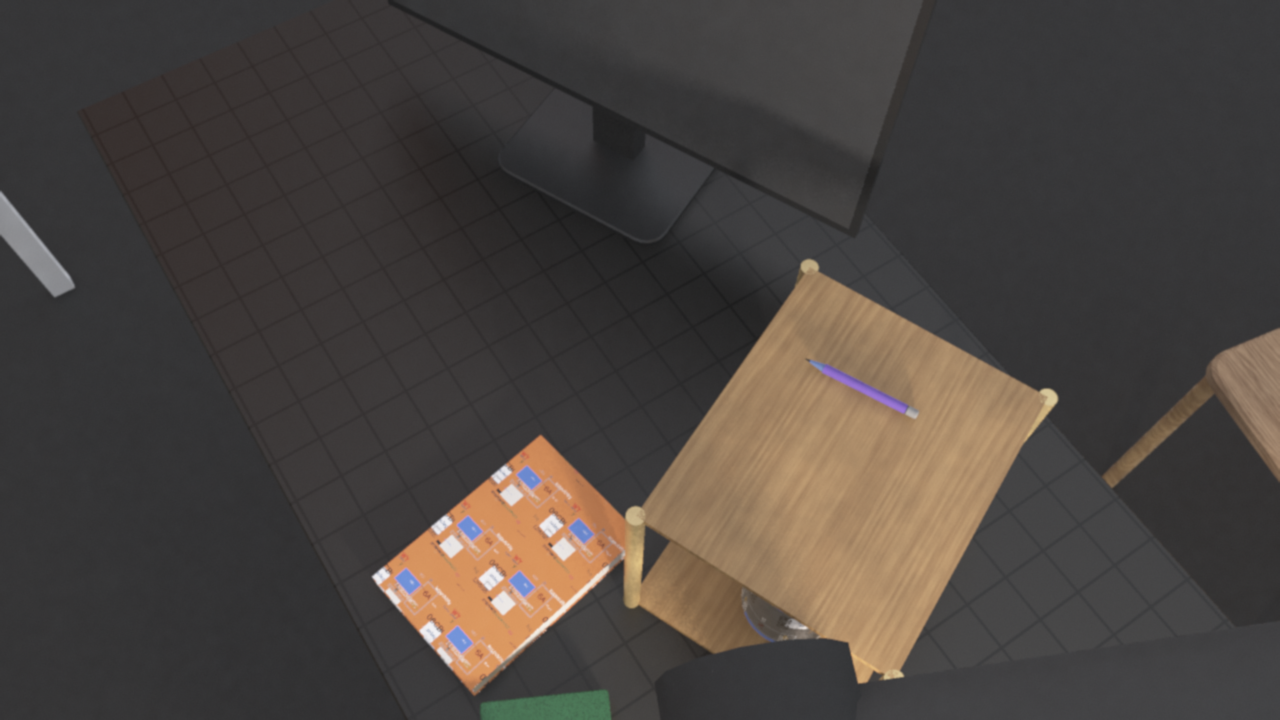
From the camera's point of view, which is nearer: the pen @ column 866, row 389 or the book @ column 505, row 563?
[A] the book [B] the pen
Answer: B
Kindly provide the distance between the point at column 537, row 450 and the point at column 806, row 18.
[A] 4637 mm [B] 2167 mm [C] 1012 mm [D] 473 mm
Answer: D
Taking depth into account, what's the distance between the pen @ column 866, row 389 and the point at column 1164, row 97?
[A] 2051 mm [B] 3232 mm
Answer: A
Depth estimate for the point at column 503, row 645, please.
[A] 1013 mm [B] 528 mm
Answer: A
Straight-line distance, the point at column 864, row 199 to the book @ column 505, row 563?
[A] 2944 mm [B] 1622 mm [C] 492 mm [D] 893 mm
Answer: C
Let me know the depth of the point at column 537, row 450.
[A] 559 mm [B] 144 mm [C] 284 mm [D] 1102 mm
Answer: D
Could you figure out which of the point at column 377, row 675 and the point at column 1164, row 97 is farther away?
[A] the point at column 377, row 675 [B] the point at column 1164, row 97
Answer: B
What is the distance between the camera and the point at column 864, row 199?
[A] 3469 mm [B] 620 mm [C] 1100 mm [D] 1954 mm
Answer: C
